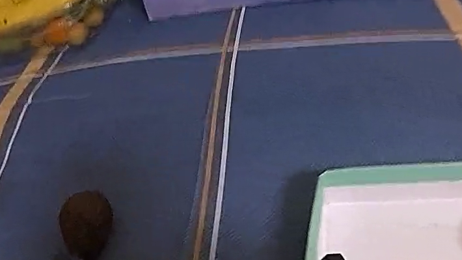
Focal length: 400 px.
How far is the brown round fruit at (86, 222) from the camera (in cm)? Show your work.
Actual size ~ 4.3 cm
Opposite edges: (77, 192), (98, 258)
Size in pixels = sqrt((98 - 77)**2 + (258 - 192)**2) = 69 px
Distance = focal length * actual size / size in pixels = 400 * 4.3 / 69 = 24.9 cm
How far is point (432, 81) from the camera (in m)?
0.250
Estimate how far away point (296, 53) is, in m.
0.307
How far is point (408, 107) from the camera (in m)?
0.242
